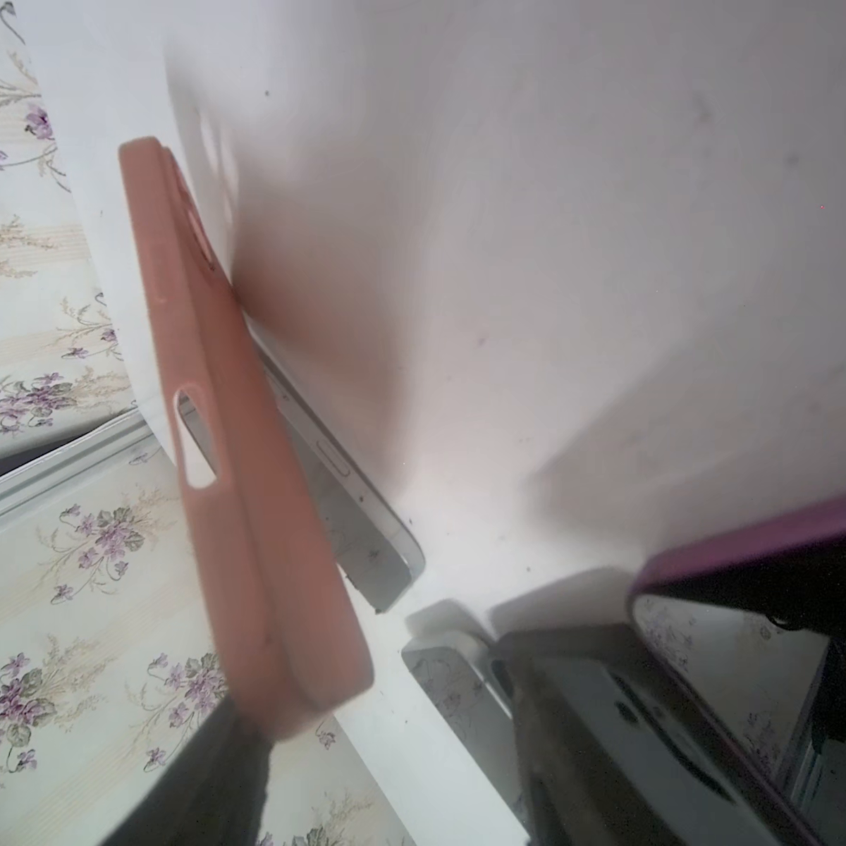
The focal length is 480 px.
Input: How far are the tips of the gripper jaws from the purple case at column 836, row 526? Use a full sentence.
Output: The straight-line distance between the gripper tips and the purple case at column 836, row 526 is 77 millimeters.
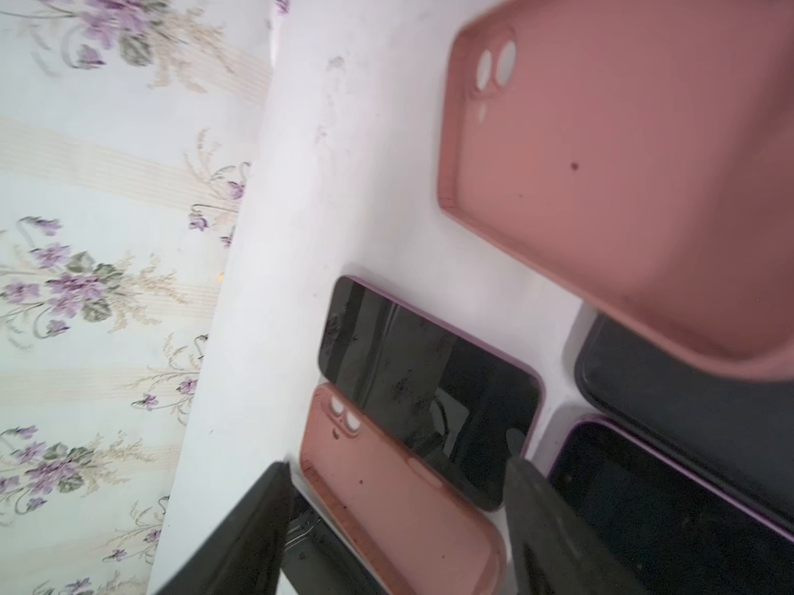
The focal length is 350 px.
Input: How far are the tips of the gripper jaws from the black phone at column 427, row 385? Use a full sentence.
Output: The straight-line distance between the gripper tips and the black phone at column 427, row 385 is 101 millimeters.
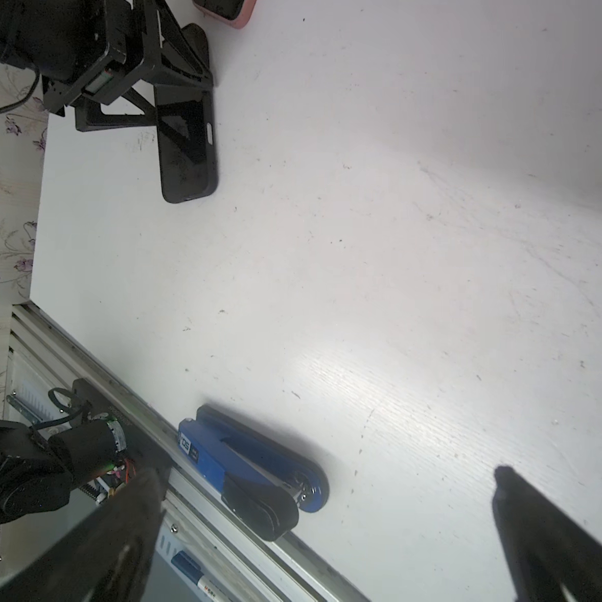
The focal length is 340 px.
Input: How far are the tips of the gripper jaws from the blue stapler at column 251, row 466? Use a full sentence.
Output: The straight-line distance between the gripper tips and the blue stapler at column 251, row 466 is 228 millimeters.
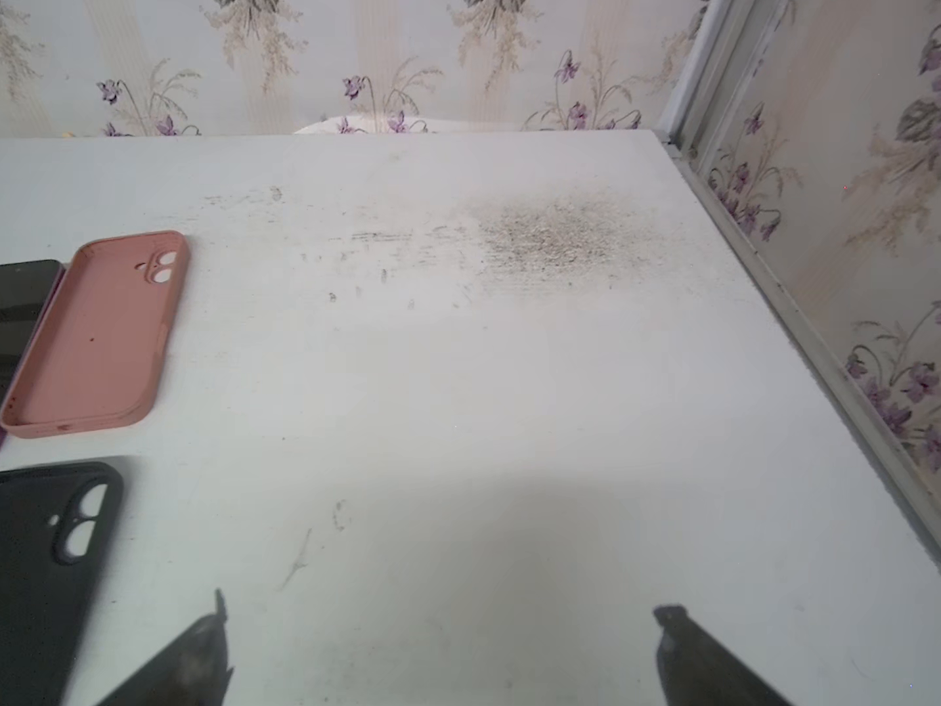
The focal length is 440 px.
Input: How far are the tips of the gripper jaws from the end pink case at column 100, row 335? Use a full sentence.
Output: The straight-line distance between the gripper tips and the end pink case at column 100, row 335 is 291 millimeters.
